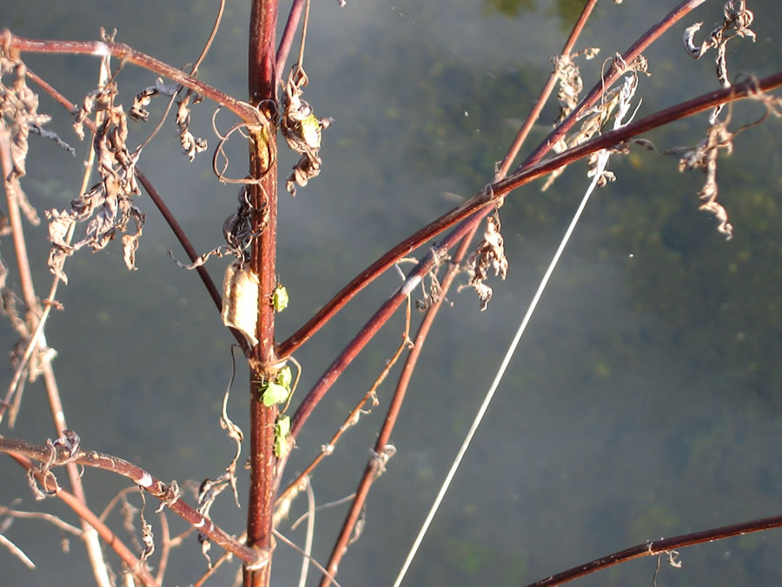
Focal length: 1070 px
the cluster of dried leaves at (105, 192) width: 3 cm
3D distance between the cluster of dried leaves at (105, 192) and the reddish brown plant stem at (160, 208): 5 cm
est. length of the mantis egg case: 3 cm
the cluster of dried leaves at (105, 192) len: 6 cm
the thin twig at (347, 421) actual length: 11 cm
